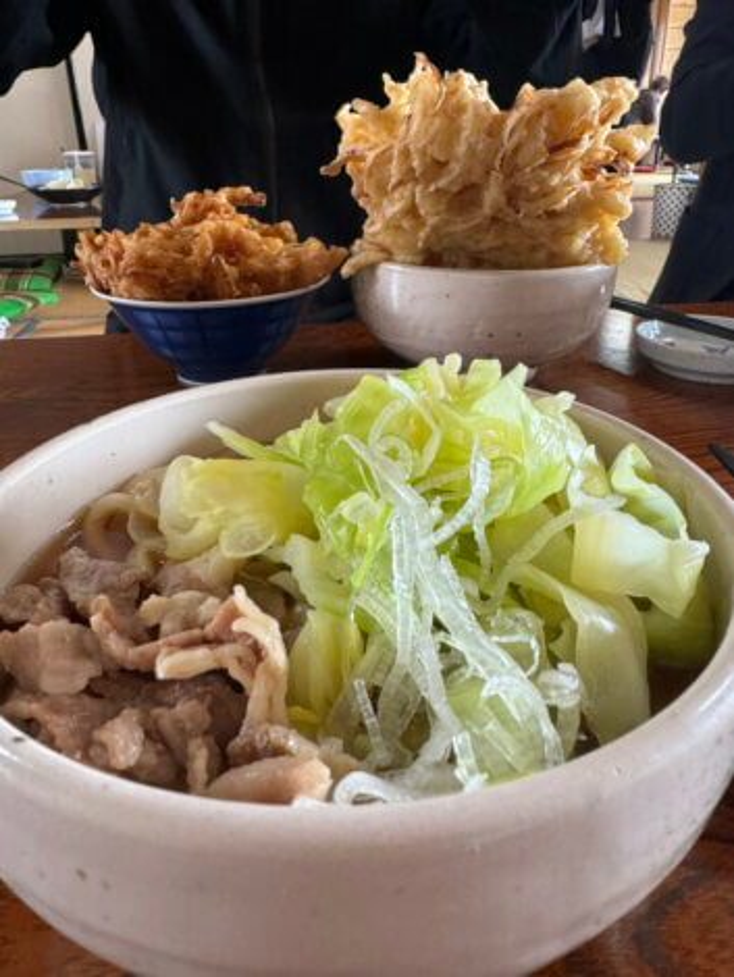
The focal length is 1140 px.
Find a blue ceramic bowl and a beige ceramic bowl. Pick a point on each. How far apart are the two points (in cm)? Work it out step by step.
Blue ceramic bowl: at (215, 331), depth: about 69.6 cm
Beige ceramic bowl: at (483, 310), depth: about 68.8 cm
Difference in the image plane: about 16.3 cm
Depth difference = 69.6 - 68.8 = 0.8 cm
Total distance = sqrt(difference in the image plane^2 + depth difference^2) = sqrt(16.3^2 + 0.8^2) = 16.3 cm
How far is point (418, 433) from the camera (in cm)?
46.0
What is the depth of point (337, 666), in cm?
41.9
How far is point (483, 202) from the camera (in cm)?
68.9
